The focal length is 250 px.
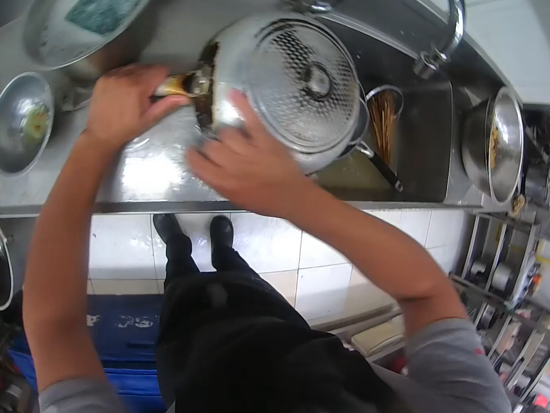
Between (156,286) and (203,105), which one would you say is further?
(156,286)

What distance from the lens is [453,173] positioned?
22.46 inches

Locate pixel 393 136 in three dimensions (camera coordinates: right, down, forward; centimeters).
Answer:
(37.5, -22.7, 70.4)

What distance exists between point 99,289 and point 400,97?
1.642 m

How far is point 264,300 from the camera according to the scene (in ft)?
1.957

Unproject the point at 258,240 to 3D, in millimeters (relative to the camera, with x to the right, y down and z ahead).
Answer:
(-91, 185, 1361)

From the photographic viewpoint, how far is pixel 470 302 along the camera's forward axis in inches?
72.15

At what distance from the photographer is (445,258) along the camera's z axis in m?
2.106

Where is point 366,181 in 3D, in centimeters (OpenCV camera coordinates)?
(27.3, -7.6, 70.8)

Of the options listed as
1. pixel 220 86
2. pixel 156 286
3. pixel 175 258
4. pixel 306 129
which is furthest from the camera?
pixel 156 286

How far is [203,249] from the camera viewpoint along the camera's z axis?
1.227 meters

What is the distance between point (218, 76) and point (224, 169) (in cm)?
11.4

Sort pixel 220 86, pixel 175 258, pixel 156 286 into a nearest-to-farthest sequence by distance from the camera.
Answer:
pixel 220 86 < pixel 175 258 < pixel 156 286

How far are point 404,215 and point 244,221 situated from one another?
4.245 feet

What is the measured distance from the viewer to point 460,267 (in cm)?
212.2

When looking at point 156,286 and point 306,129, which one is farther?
point 156,286

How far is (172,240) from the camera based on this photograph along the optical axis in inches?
41.88

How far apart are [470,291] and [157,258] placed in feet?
9.128

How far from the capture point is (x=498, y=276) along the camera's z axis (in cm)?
169.1

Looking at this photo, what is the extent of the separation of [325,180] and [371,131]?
0.207 metres

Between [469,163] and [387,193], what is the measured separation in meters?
0.279

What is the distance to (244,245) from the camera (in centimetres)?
132.5
